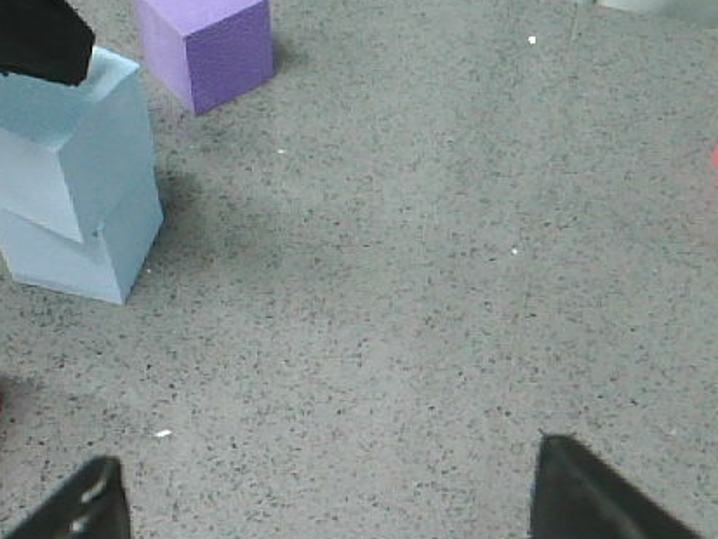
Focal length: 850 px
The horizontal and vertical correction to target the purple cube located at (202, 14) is 0.075 m to the left and 0.039 m up.
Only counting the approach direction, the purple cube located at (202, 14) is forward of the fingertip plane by 0.410 m.
